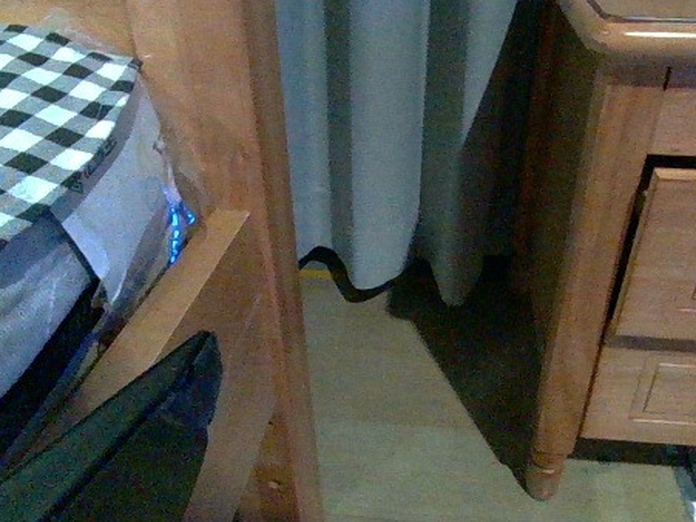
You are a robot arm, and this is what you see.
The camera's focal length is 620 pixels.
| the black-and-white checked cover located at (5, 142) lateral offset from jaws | 6.5 in to the left. |
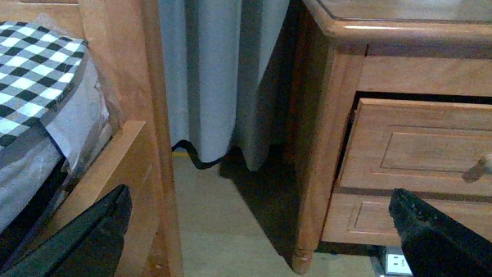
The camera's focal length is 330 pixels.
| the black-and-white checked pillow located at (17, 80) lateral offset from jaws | 6.5 in to the left. |
